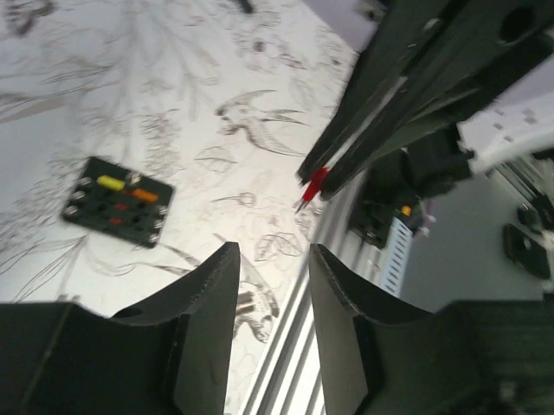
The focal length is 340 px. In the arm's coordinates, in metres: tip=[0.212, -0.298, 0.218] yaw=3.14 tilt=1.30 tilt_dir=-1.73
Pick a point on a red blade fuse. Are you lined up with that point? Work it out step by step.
Red blade fuse: pixel (314, 186)
Where the gripper would land if it went straight down: (160, 299)
Gap right in the picture ≈ 0.004 m
Gap up in the picture ≈ 0.018 m
Picture right, in the arm's axes = (cos(yaw), sin(yaw)) = (cos(3.14), sin(3.14)) = (-1.000, 0.002)
Picture up, in the arm's axes = (-sin(yaw), cos(yaw)) = (-0.002, -1.000)
Move = gap right × picture right + gap up × picture up = 0.004 × (-1.000, 0.002) + 0.018 × (-0.002, -1.000) = (-0.004, -0.018) m
Goal = tip + move = (0.212, -0.298) + (-0.004, -0.018) = (0.208, -0.316) m
Distance to move = √((-0.004)² + (-0.018)²) = 0.018 m
Lined up (within 0.02 m)? 0.018 < 0.02, so yes
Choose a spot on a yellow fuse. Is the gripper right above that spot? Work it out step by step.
Yellow fuse: pixel (116, 185)
Where the gripper would land if it went straight down: (160, 299)
Gap right in the picture ≈ -0.057 m
Gap up in the picture ≈ 0.095 m
Picture right, in the arm's axes = (cos(yaw), sin(yaw)) = (cos(3.14), sin(3.14)) = (-1.000, 0.002)
Picture up, in the arm's axes = (-sin(yaw), cos(yaw)) = (-0.002, -1.000)
Move = gap right × picture right + gap up × picture up = -0.057 × (-1.000, 0.002) + 0.095 × (-0.002, -1.000) = (0.057, -0.095) m
Goal = tip + move = (0.212, -0.298) + (0.057, -0.095) = (0.269, -0.393) m
Distance to move = √(0.057² + (-0.095)²) = 0.111 m
Lined up (within 0.02 m)? 0.111 ≥ 0.02, so no
